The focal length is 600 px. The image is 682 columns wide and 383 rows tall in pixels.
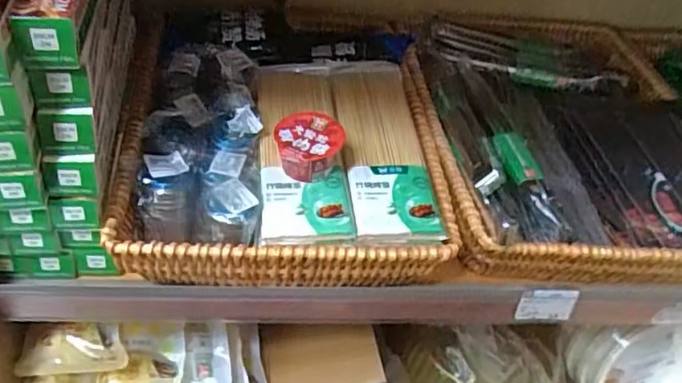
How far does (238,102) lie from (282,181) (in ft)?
0.384

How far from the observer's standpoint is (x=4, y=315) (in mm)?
595

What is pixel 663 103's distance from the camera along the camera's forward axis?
2.657 ft

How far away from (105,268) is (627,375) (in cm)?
79.8

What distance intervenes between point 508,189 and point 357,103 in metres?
0.196

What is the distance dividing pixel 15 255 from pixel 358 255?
0.326 meters

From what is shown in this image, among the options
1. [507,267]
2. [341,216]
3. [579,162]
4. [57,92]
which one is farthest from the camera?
[579,162]

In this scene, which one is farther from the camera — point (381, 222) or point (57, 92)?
point (381, 222)

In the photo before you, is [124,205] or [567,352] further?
[567,352]

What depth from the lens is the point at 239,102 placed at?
0.650 m

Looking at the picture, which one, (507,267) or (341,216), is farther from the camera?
(507,267)

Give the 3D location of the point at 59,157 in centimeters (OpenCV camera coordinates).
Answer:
(-23.4, -2.8, 47.7)

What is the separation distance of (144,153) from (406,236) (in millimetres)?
266

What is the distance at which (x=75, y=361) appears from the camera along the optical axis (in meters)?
0.679

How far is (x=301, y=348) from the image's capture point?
2.616ft

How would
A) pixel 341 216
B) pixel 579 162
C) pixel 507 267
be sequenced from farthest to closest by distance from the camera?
pixel 579 162
pixel 507 267
pixel 341 216

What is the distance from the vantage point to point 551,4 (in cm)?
99.4

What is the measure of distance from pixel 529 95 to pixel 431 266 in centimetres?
34.0

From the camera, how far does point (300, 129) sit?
595 millimetres

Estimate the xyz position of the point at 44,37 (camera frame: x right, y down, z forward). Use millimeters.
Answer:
(-211, -109, 401)

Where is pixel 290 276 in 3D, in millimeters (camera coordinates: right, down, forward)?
(-52, 84, 600)

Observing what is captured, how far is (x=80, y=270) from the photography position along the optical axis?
59.6 cm

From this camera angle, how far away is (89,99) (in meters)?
0.453
